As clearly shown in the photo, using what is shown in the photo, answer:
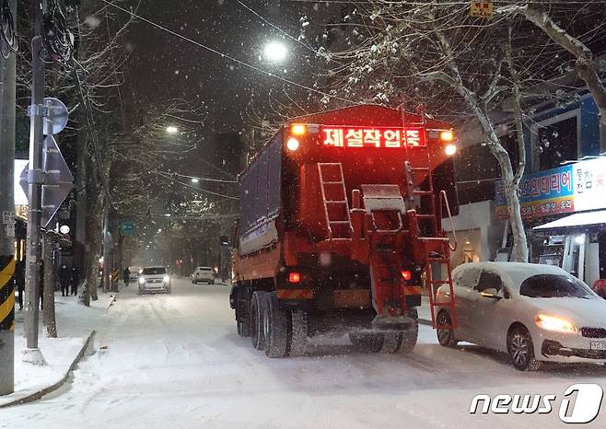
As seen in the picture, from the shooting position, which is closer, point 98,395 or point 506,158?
point 98,395

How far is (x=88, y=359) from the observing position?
10742 millimetres

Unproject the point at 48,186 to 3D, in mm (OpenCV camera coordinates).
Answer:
(-4240, -468, 10117)

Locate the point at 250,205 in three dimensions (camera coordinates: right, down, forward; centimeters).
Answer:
(-109, -18, 1272)

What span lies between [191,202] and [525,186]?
41.3m

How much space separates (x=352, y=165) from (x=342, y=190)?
0.50 metres

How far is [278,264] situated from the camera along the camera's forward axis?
9.52m

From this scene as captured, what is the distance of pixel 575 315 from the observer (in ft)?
28.7

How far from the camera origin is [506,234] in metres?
23.4

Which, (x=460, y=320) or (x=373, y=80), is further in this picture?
(x=373, y=80)

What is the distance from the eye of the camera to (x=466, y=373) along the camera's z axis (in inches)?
349

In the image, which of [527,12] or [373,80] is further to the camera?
[373,80]

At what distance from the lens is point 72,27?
16.4 m

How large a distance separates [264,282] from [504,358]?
4406 mm

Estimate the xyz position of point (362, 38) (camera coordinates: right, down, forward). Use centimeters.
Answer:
(234, -695, 2394)

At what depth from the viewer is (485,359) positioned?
10219 millimetres

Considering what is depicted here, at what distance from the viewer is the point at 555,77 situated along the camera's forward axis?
19953 millimetres

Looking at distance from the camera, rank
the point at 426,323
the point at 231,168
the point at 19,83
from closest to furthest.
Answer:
the point at 426,323, the point at 19,83, the point at 231,168

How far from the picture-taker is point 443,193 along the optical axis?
950 centimetres

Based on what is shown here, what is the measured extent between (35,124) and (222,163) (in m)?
57.5

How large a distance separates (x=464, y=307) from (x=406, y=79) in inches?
384

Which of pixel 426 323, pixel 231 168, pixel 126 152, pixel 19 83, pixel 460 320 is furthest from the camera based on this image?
pixel 231 168

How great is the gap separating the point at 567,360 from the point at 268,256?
16.0 ft
